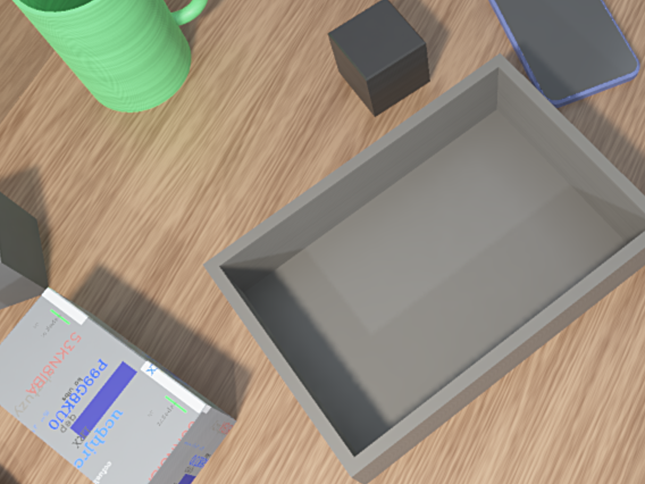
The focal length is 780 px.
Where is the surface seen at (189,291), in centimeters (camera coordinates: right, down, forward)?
(-8.9, 3.3, 53.1)

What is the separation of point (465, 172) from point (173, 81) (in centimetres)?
22.6

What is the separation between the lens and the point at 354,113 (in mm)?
559

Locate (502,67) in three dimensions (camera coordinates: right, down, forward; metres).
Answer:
(0.114, -0.111, 0.487)

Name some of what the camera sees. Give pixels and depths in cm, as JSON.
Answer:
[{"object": "bin", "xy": [435, 264], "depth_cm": 50.2}, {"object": "box", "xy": [103, 405], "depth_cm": 44.9}, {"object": "block", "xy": [380, 56], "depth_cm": 51.5}]

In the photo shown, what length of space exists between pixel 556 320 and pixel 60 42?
1.176 ft

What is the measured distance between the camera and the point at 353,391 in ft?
1.578

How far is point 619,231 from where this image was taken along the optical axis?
1.578 feet

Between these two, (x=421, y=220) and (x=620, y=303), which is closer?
(x=620, y=303)

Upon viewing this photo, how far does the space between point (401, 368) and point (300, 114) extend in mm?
202

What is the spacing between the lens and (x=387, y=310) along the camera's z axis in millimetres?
496

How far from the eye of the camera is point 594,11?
0.544 metres

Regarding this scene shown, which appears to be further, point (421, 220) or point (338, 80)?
point (338, 80)

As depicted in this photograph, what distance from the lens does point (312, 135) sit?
0.558 metres

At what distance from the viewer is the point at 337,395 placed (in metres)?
0.482

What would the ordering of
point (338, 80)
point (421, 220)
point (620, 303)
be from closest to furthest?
point (620, 303), point (421, 220), point (338, 80)

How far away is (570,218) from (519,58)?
12.8 centimetres

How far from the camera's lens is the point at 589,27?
54.0 centimetres
